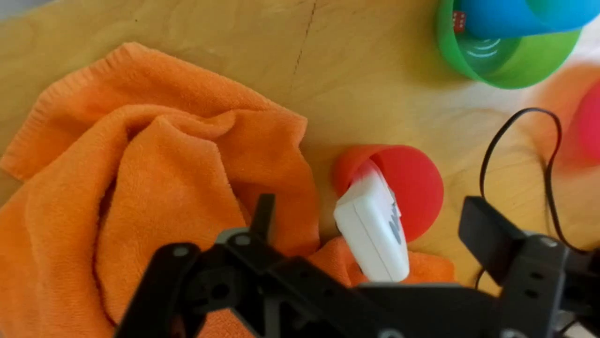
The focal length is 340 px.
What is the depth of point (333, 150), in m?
0.321
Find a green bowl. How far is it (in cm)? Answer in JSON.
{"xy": [509, 64], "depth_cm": 32.3}
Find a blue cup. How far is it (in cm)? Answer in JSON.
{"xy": [500, 19], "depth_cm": 25.9}
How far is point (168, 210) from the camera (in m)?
0.212
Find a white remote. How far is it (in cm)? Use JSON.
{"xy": [367, 212], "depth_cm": 19.6}
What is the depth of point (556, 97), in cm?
34.4
